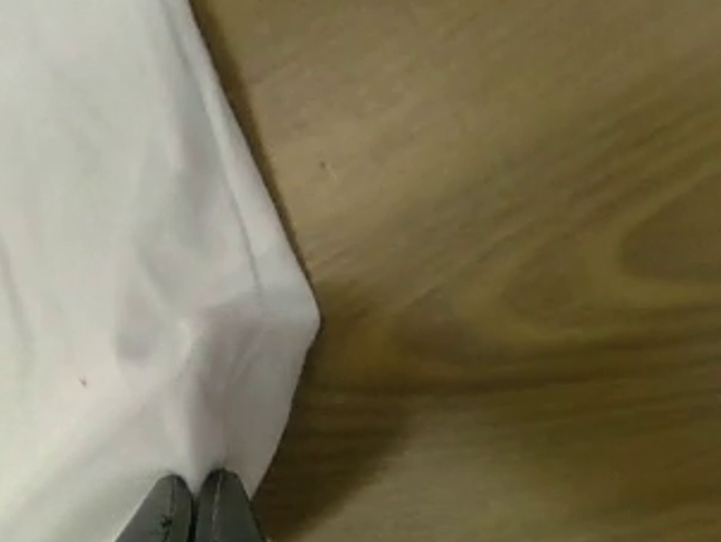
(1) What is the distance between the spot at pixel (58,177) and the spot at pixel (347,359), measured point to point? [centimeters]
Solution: 6.9 centimeters.
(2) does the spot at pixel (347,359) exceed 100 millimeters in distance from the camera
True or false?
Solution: True.
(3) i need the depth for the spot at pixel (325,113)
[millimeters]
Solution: 172 millimeters.
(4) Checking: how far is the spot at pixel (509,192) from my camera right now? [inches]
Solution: 6.4 inches.
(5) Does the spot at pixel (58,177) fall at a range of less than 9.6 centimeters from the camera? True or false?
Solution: False.
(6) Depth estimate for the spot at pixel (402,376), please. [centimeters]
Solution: 17.5 centimeters.
